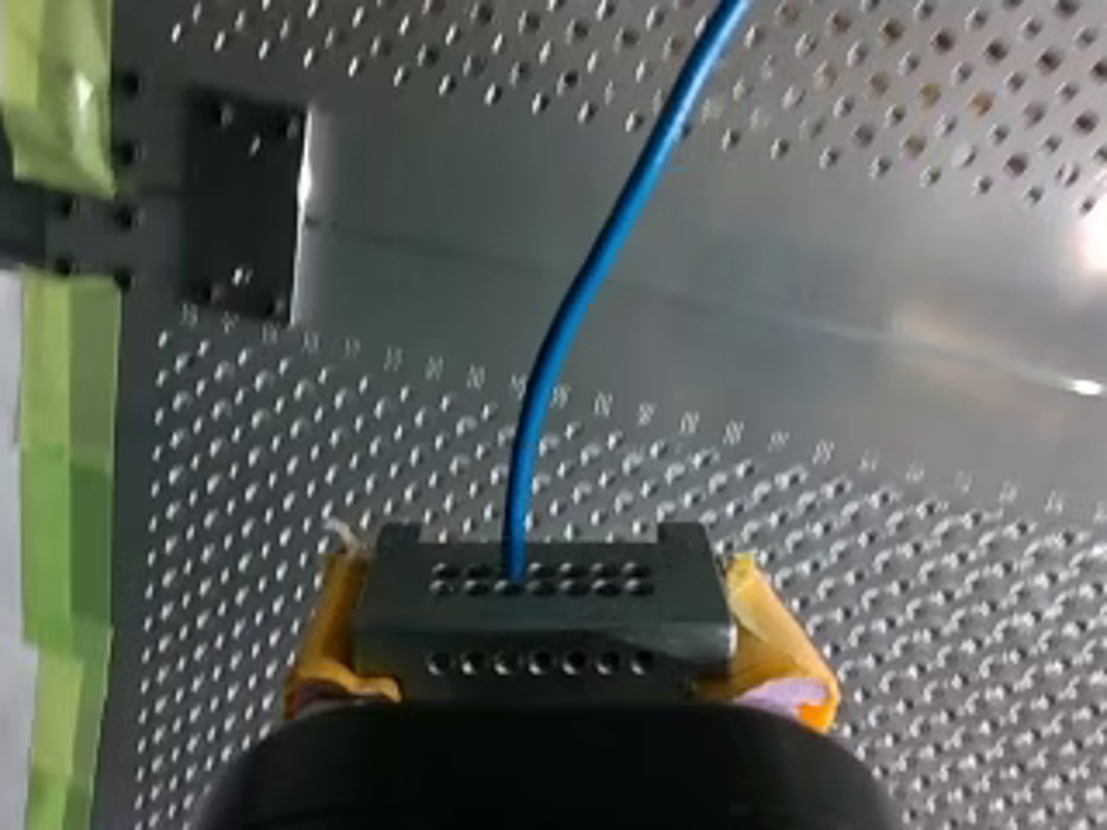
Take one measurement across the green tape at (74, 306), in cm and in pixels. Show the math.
Real size ≈ 4.9 cm
Edge pixels: (23, 551), (110, 553)
Apparent size = √((110 − 23)² + (553 − 551)²) = 87 px
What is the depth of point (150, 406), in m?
0.51
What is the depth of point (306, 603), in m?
0.54
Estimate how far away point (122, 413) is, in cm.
51.7
